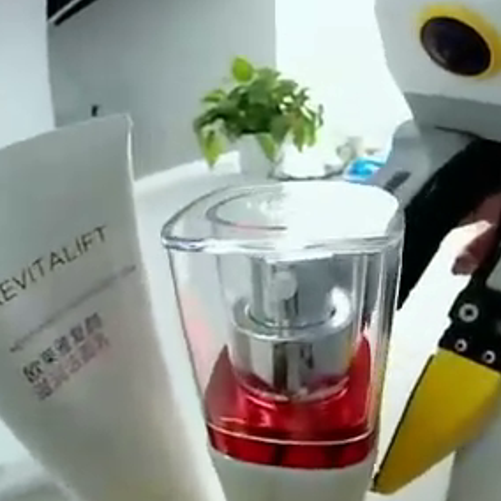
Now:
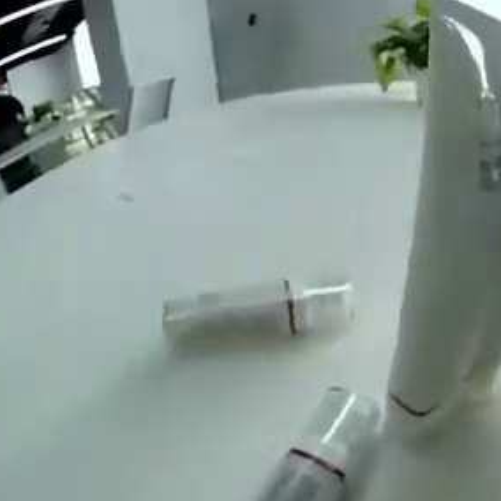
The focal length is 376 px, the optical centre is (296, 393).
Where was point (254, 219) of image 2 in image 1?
hidden
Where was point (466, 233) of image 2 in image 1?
[66, 445]
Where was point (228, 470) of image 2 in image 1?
out of view
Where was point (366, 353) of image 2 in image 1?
out of view
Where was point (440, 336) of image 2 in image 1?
out of view
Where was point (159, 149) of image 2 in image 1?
out of view
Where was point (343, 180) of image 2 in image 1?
hidden
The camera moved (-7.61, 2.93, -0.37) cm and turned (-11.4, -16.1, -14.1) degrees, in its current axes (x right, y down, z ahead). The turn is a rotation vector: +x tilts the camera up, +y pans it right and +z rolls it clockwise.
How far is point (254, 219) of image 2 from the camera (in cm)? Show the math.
Match in image 1: hidden, so can't triangulate
Depth ≈ 34.6 cm
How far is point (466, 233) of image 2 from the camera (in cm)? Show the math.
Match in image 1: (66, 445)
Lens distortion: too large to triangulate
Depth ≈ 8.9 cm
